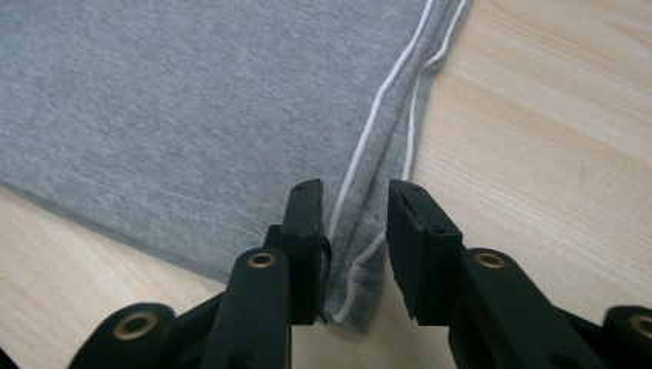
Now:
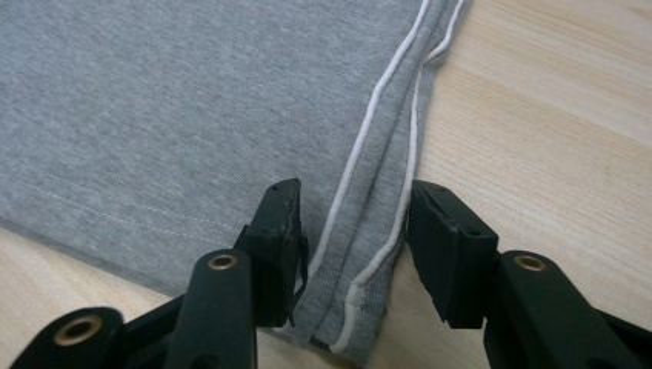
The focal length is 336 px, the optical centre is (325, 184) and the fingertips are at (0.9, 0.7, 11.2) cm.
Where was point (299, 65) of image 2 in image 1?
[309, 68]
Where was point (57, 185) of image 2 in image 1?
[92, 171]
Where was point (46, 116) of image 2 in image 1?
[79, 109]
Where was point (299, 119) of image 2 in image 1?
[308, 118]
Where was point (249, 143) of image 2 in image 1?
[263, 138]
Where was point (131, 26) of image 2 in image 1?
[155, 29]
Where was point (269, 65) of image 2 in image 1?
[282, 68]
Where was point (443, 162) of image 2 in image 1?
[437, 159]
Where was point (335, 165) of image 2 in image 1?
[341, 158]
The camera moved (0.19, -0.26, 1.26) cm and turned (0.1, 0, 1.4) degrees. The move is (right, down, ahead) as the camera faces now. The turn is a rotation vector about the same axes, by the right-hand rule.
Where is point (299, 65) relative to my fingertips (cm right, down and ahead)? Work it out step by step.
Same point in image 1: (309, 68)
Lens distortion: small
With the camera's turn undone = (309, 68) rotated by (-0.1, 0, -1.4) degrees = (306, 69)
Shift in x = 306 - 299 = 7 px, too small to triangulate
Estimated depth ≈ 14.1 cm
Right of the camera = (x - centre x) × depth / focal length = (299 - 325) × 14.1 / 336 = -1.1 cm
Down from the camera = (y - centre y) × depth / focal length = (65 - 184) × 14.1 / 336 = -5.0 cm
From the fingertips = (right, down, depth) - fingertips = (-1.1, -5.0, 14.1) - (0.9, 0.7, 11.2) = (-2.0, -5.7, 2.9) cm
Between the fingers? no
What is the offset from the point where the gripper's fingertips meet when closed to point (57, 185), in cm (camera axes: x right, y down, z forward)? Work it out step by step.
Same point in image 1: (92, 171)
Lens distortion: small
With the camera's turn undone = (92, 171) rotated by (-0.1, 0, -1.4) degrees = (92, 177)
Shift in x = 92 - 57 = 35 px
Pixels from centre = 92 - 325 = -233 px
Depth = (focal length × move right - pixels from centre × move ahead) / shift = (336 × 0.19 - (-233) × 1.26) / 35 = (63.84 - (-293.58)) / 35 = 357.42 / 35 = 10.2 cm
Right of the camera = (x - centre x) × depth / focal length = (57 - 325) × 10.2 / 336 = -8.1 cm
Down from the camera = (y - centre y) × depth / focal length = (185 - 184) × 10.2 / 336 = 0.0 cm
From the fingertips = (right, down, depth) - fingertips = (-8.1, 0.0, 10.2) - (0.9, 0.7, 11.2) = (-9.0, -0.7, -1.0) cm
Between the fingers? no
